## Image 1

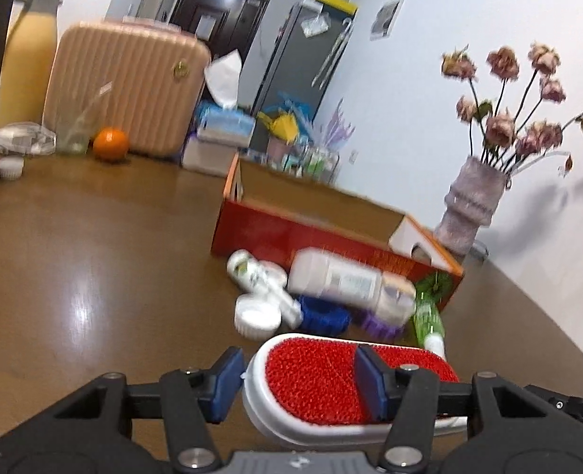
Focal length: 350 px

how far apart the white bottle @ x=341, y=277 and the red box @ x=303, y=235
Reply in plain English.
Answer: A straight line from the white bottle @ x=341, y=277 to the red box @ x=303, y=235 would be 7.2 cm long.
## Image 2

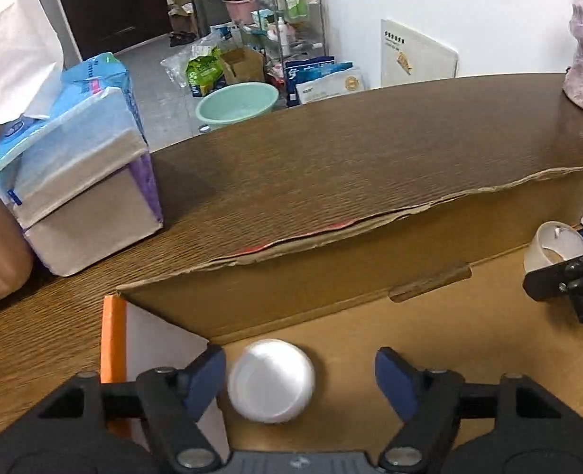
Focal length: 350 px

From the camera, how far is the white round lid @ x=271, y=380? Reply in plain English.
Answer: The white round lid @ x=271, y=380 lies at roughly 15.3 cm from the camera.
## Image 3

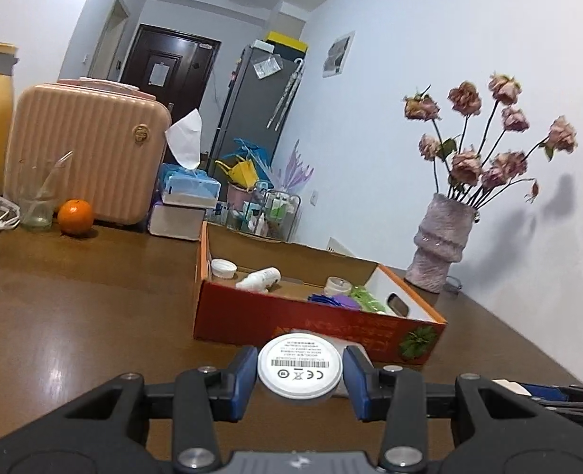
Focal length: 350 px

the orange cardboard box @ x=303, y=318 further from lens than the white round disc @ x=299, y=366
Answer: yes
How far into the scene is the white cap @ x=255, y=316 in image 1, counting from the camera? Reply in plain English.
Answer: In camera coordinates, the white cap @ x=255, y=316 in image 1 has a depth of 29.4 cm.
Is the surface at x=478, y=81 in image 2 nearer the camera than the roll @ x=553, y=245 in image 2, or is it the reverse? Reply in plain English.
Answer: In the depth comparison of the surface at x=478, y=81 in image 2 and the roll @ x=553, y=245 in image 2, the closer one is the roll @ x=553, y=245 in image 2.
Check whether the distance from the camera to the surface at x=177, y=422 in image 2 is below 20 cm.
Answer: yes
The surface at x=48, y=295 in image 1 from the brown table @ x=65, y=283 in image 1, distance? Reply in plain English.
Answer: The brown table @ x=65, y=283 in image 1 lies at a distance from the surface at x=48, y=295 in image 1 of about 2.3 cm.
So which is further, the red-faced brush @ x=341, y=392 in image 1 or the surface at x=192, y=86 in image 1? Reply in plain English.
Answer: Looking at the red-faced brush @ x=341, y=392 in image 1 and the surface at x=192, y=86 in image 1, the one further back is the surface at x=192, y=86 in image 1.
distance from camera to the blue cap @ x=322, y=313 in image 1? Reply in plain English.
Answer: The depth of the blue cap @ x=322, y=313 in image 1 is 32.9 cm.
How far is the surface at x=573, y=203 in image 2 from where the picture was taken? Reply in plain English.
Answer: The range from the camera to the surface at x=573, y=203 in image 2 is 19.2 cm.
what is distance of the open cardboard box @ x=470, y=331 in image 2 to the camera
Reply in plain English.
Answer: The distance between the lens and the open cardboard box @ x=470, y=331 in image 2 is 17.7 cm.
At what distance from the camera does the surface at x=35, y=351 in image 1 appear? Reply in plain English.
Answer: The camera sees the surface at x=35, y=351 in image 1 at a depth of 18.6 cm.
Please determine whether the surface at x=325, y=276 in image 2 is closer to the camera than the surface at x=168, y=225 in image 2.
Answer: yes
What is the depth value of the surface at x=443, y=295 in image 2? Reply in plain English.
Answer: The depth of the surface at x=443, y=295 in image 2 is 19.3 cm.
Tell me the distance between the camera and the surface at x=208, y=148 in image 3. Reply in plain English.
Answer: Measured from the camera, the surface at x=208, y=148 in image 3 is 458.5 cm away.
